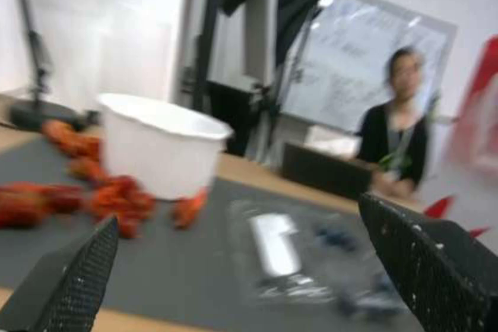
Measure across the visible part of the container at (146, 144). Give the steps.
Real span ≈ 18.2 cm
Opposite edges: (103, 130), (216, 167)
Span in pixels = sqrt((216 - 103)^2 + (167 - 130)^2) = 119 px
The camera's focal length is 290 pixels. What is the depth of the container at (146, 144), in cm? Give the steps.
Distance from the camera = focal length * real span / span in pixels = 290 * 18.2 / 119 = 44.4 cm
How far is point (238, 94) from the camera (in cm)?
274.3
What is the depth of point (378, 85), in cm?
273.6
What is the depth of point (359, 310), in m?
0.325
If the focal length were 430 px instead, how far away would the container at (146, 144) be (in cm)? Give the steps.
Distance from the camera = focal length * real span / span in pixels = 430 * 18.2 / 119 = 65.8 cm
